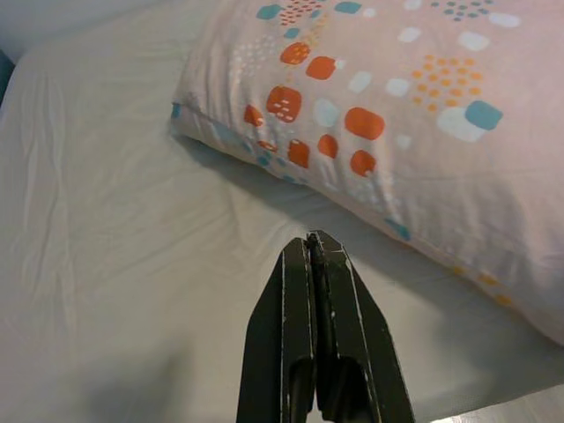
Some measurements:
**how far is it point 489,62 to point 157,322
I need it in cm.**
approx. 41.8 cm

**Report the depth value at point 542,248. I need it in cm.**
approx. 25.5 cm

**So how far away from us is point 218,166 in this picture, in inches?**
approx. 20.1 in

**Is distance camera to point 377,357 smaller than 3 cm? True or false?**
false

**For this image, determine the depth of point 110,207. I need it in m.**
approx. 0.507 m

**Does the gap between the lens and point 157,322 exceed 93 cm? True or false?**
false

